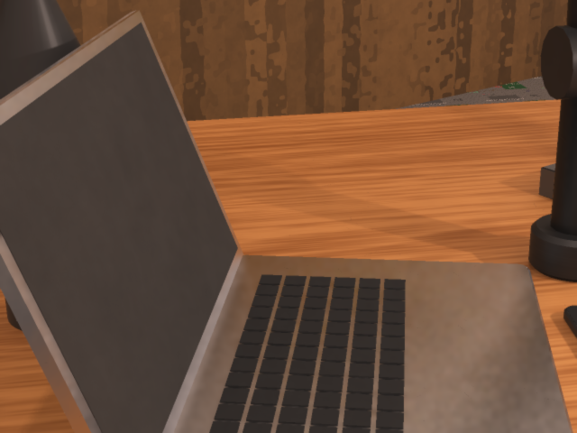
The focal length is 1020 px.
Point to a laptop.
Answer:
[220, 319]

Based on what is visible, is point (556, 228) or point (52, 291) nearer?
point (52, 291)

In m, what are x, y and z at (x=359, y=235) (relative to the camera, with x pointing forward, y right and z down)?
(0.895, 0.062, 0.017)

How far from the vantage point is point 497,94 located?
151.06 inches

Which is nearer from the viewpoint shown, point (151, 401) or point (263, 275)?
point (151, 401)

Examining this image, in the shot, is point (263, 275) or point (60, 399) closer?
point (60, 399)

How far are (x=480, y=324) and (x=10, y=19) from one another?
379 mm

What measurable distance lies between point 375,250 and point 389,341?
188mm

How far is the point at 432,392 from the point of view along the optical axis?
0.624 m

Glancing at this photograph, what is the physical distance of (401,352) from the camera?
670 mm

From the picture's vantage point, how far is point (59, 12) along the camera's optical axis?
68.0 cm

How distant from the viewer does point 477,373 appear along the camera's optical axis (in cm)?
64.6

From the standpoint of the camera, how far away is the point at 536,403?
2.004 ft

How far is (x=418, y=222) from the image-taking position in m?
0.924

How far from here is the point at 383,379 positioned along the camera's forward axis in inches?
25.19

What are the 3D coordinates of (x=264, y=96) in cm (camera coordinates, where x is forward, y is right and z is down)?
(328.7, -7.7, -38.6)

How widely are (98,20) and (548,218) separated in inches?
87.77

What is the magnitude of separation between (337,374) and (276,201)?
1.173 feet
